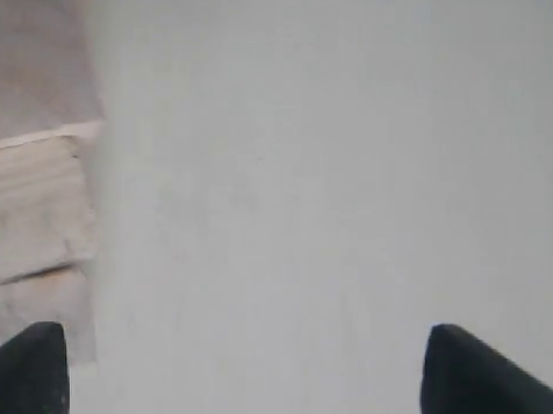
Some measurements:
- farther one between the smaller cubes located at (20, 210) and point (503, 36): Point (503, 36).
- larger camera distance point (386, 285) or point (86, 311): Point (386, 285).
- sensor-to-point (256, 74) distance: 319 mm.
